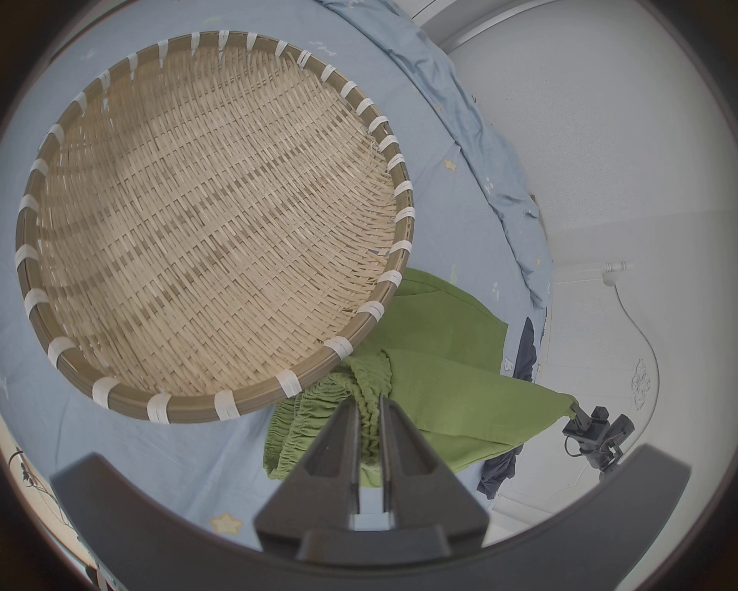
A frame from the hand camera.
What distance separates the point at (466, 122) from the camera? It's about 366 millimetres away.
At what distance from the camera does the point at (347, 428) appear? I'd say 69 millimetres.
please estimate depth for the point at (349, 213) 173 millimetres or so.
